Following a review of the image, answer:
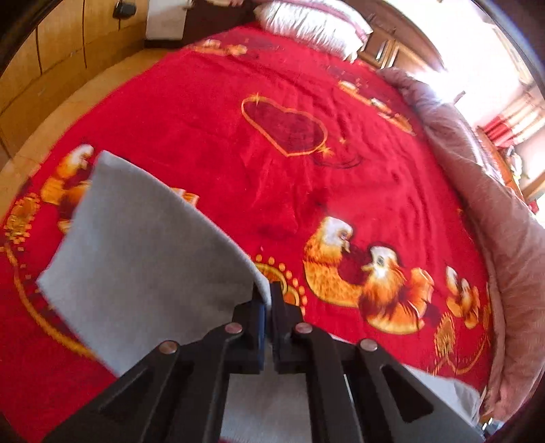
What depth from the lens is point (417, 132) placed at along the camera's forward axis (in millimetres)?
531

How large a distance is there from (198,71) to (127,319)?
0.44m

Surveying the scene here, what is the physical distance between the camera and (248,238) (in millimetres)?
177

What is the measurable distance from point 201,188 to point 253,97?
21.7cm

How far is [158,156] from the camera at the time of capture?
0.629 ft

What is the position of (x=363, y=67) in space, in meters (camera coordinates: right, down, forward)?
(0.586, -0.965, 0.836)

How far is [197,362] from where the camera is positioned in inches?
2.20

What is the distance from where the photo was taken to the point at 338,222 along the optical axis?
0.690 ft

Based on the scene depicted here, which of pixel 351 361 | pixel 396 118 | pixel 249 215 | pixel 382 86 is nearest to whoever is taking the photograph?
pixel 351 361

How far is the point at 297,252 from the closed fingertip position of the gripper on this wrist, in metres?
0.07

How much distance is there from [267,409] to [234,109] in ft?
1.15

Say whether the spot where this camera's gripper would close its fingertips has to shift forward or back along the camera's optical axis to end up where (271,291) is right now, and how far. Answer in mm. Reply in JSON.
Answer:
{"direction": "back", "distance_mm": 26}

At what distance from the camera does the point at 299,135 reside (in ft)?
0.91

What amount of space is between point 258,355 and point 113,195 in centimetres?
15.9

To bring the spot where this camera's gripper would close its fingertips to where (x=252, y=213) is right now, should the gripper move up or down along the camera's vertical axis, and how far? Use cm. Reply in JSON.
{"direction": "up", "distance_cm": 5.1}

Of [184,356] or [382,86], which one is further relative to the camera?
[382,86]

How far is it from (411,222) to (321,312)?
221 mm

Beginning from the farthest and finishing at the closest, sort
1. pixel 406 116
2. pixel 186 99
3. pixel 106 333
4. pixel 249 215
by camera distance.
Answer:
pixel 406 116 → pixel 186 99 → pixel 249 215 → pixel 106 333

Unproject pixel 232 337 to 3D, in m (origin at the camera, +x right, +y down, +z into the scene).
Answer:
(-0.012, 0.040, 0.071)

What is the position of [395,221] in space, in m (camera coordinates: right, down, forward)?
(0.185, -0.015, 0.250)

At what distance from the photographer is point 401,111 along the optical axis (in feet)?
1.94

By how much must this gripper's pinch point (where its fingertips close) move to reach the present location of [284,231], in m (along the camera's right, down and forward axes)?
(0.019, -0.035, 0.058)

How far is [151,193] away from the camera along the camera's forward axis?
0.13 m

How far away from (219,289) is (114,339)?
0.311 feet

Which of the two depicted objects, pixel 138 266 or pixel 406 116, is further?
pixel 406 116

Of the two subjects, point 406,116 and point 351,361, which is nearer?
point 351,361

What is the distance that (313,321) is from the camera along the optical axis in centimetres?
16.1
